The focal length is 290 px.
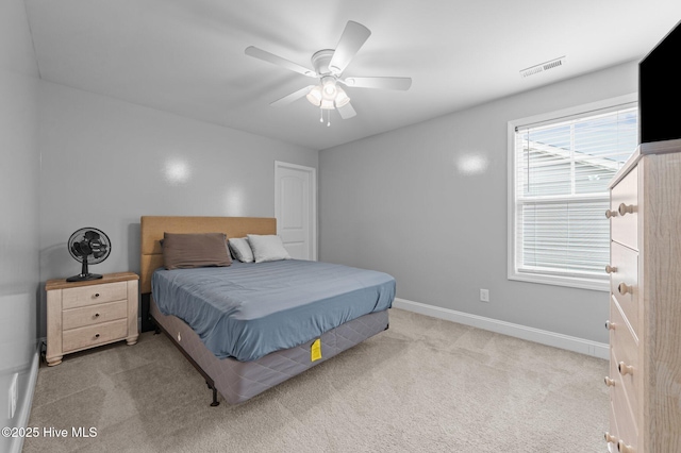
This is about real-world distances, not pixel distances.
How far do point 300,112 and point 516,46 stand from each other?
7.27ft

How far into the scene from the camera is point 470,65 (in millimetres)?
2439

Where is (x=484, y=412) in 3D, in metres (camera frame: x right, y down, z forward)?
(0.90, 1.16, 1.80)

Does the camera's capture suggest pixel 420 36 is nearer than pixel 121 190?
Yes

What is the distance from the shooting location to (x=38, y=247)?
2.62m

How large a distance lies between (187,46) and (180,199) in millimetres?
1908

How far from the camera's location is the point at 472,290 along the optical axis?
330 centimetres

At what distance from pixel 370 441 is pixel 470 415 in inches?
26.6

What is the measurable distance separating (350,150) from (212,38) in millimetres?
2763

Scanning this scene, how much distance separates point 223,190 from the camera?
3.96 m

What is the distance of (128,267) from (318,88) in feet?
9.22

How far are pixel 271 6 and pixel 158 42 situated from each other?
0.98 m

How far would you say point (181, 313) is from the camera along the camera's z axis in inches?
88.8

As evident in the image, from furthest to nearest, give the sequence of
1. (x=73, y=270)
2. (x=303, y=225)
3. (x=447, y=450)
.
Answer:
(x=303, y=225) → (x=73, y=270) → (x=447, y=450)

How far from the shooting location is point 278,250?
381 centimetres

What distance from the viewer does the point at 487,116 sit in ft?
10.4

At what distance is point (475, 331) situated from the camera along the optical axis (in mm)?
3133

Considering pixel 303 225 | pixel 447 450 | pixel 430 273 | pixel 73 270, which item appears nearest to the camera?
pixel 447 450

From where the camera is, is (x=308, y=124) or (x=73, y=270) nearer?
(x=73, y=270)

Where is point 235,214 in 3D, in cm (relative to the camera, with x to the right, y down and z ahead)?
(-148, -17, 409)

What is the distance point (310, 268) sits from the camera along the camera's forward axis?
3066mm

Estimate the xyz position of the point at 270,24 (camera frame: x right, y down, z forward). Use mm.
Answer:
(-471, -1364, 1953)

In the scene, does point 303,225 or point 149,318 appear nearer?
point 149,318
